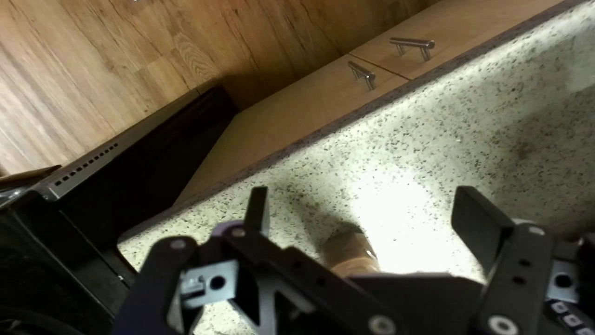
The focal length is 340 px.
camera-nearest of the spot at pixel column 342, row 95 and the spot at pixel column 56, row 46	the spot at pixel column 342, row 95
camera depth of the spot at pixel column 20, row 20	103.6 centimetres
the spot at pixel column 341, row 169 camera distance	35.6 centimetres
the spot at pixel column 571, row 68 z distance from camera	31.7 centimetres
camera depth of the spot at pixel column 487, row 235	13.3 centimetres
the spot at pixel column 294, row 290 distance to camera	8.3 centimetres
